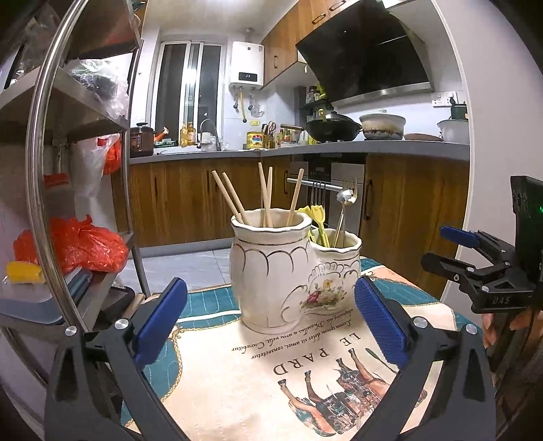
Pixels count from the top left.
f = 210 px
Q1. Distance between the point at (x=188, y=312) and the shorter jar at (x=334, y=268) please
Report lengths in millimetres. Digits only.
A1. 197

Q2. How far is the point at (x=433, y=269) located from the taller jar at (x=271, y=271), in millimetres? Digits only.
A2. 152

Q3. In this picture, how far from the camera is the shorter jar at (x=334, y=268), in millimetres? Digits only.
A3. 232

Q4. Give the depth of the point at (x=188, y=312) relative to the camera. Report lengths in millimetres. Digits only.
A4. 247

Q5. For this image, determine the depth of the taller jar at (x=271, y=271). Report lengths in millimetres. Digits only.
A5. 192

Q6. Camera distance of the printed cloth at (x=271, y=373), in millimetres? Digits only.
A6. 167

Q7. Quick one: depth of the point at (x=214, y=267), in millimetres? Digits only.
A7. 1421

